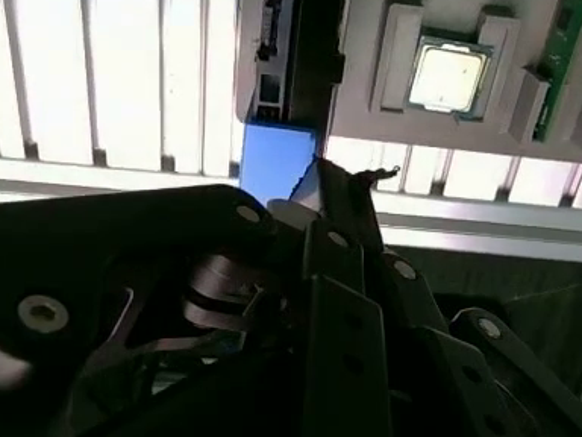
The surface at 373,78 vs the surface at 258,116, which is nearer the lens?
The surface at 258,116.
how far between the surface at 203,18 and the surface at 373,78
9.2 centimeters.
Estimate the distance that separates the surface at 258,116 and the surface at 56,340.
11.5 centimeters.
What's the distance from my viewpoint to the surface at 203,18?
30.9 centimeters.
